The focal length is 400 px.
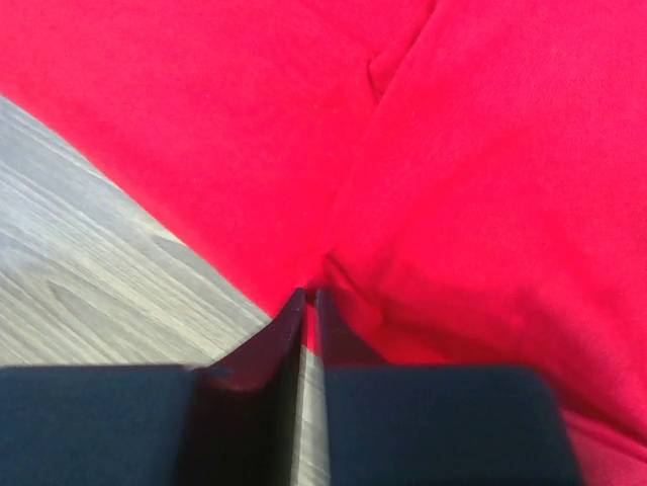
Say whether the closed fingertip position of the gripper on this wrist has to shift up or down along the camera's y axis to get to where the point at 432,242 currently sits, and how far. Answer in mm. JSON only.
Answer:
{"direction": "up", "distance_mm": 21}

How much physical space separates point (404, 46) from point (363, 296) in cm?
9.4

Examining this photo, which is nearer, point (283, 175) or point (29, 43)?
point (283, 175)

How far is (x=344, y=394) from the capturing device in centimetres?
3.2

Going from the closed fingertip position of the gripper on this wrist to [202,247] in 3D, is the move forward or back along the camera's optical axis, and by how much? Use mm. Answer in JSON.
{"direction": "forward", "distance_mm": 39}

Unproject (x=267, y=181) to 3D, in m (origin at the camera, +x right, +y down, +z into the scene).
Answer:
(-0.025, -0.027, 0.169)

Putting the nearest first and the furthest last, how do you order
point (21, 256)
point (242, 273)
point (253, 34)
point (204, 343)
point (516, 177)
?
point (516, 177)
point (253, 34)
point (242, 273)
point (204, 343)
point (21, 256)

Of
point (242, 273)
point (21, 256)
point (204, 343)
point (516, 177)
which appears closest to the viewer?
point (516, 177)

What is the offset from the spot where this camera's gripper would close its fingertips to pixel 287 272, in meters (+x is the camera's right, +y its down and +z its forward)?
(-0.011, -0.008, 0.024)

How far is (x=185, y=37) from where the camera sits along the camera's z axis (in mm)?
170

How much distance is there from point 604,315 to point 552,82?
7.9 centimetres

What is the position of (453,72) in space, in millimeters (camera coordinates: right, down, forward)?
(43, -59, 134)

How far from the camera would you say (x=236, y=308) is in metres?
0.19

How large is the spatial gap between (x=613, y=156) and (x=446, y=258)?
6.2 cm

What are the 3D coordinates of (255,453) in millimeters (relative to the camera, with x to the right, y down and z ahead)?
(-10, 30, 56)

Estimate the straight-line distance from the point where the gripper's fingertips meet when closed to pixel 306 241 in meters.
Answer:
0.03

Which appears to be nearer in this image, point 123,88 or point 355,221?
point 355,221

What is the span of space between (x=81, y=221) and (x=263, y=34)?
0.475 feet

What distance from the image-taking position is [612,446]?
0.466 ft

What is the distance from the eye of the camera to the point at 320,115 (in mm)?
157

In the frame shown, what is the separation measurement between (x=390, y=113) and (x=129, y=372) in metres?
0.13

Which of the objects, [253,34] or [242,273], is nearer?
[253,34]

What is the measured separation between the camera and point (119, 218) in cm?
20.8

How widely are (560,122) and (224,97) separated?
128 millimetres

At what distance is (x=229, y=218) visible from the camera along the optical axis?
0.18m

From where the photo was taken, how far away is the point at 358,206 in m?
0.15

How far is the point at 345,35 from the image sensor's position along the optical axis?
0.15 metres
